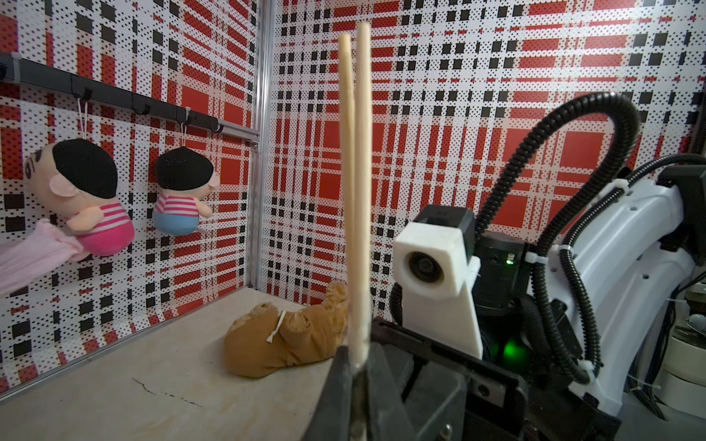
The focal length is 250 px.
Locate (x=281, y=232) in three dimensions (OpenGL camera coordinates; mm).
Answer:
(-247, -43, -817)

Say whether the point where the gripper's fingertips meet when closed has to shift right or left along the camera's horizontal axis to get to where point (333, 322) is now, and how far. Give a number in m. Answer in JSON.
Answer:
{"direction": "left", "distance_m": 0.048}

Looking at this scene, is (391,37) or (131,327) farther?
(391,37)

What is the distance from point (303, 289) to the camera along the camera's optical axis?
812 millimetres

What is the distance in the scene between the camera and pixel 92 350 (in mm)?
488

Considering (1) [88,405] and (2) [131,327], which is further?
(2) [131,327]

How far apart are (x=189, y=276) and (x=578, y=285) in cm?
78.9

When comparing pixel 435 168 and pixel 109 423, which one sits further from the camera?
pixel 435 168

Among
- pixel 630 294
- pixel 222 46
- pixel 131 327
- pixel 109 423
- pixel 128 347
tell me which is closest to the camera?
pixel 630 294

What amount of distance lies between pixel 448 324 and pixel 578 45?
688mm

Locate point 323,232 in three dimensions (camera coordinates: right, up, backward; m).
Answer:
(-0.103, -0.042, -0.768)

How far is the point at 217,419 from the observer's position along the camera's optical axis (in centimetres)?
37.2

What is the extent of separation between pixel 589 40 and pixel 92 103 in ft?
3.16

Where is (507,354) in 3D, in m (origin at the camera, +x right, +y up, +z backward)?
(0.137, -0.116, -0.225)

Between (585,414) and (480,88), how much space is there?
0.59 m

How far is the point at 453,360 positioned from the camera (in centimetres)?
14.6

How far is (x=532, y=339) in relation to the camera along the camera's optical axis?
0.21m

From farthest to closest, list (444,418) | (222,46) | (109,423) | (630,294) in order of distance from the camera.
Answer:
(222,46), (109,423), (630,294), (444,418)

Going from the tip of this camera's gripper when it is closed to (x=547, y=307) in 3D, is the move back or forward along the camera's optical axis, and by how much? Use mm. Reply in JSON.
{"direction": "forward", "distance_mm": 112}

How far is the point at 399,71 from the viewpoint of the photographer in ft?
2.12

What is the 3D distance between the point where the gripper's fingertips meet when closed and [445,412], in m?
0.06

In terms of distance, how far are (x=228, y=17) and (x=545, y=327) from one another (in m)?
0.87

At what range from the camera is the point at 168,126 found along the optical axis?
0.55m

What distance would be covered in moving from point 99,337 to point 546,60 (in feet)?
3.58

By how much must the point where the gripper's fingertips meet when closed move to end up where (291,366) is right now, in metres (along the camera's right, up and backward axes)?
(-0.129, -0.225, -0.396)

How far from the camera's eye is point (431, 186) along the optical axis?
0.65 m

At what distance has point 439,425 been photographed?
0.11 m
